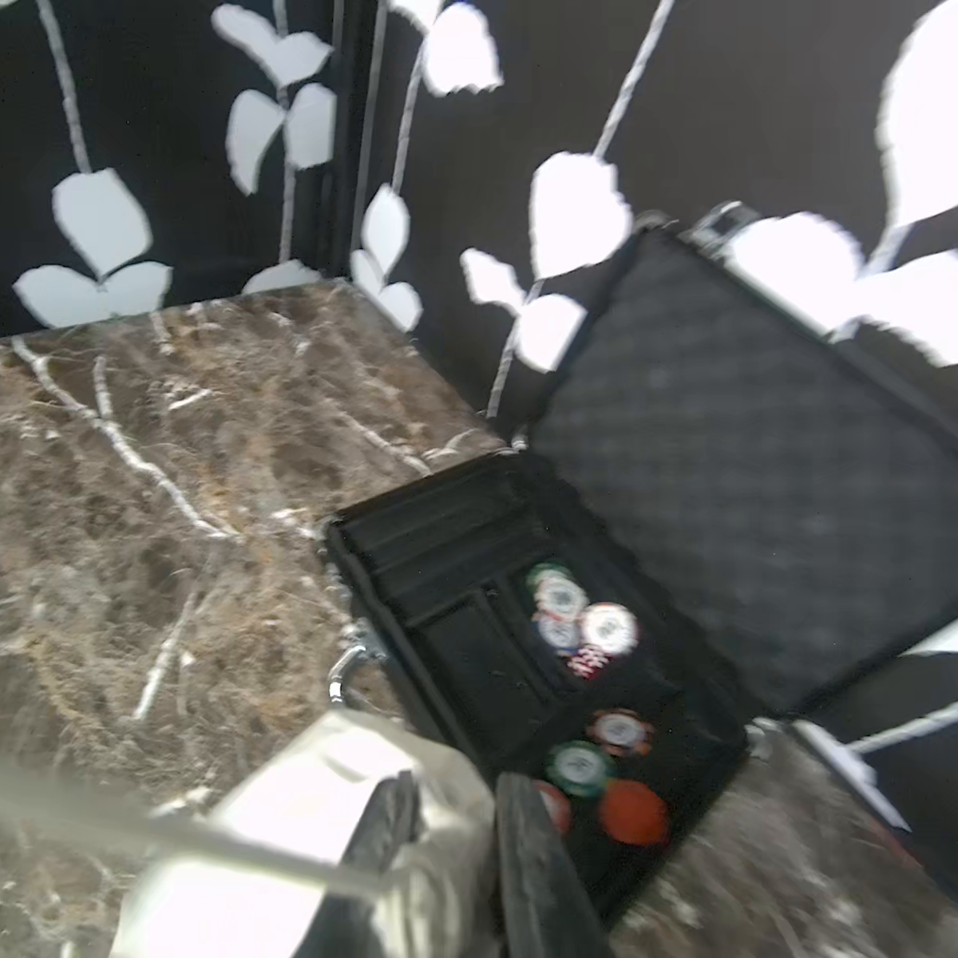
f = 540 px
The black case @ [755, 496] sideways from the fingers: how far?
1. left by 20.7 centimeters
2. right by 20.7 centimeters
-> 2. right by 20.7 centimeters
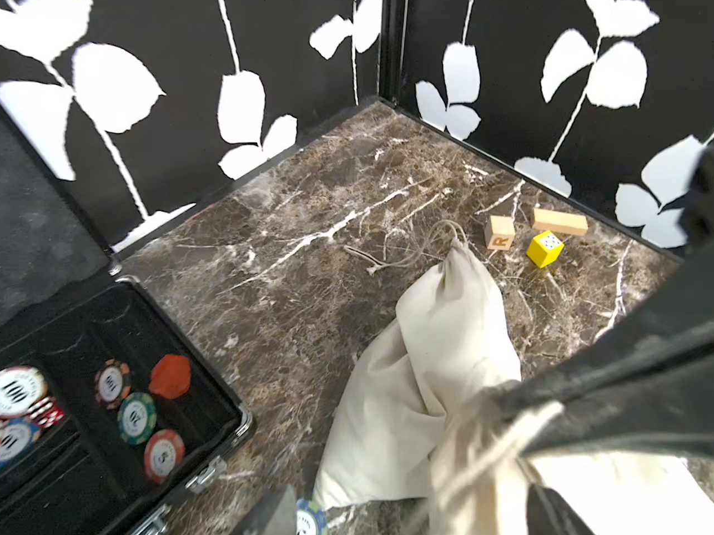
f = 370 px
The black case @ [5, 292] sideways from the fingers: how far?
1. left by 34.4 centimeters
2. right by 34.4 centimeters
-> 1. left by 34.4 centimeters
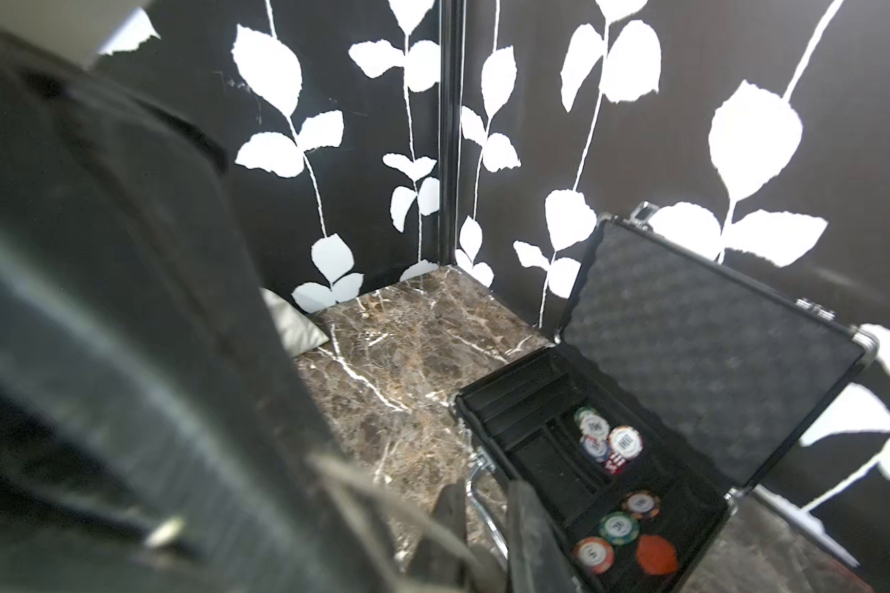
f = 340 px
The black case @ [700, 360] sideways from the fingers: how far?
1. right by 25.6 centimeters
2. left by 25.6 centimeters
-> 1. right by 25.6 centimeters
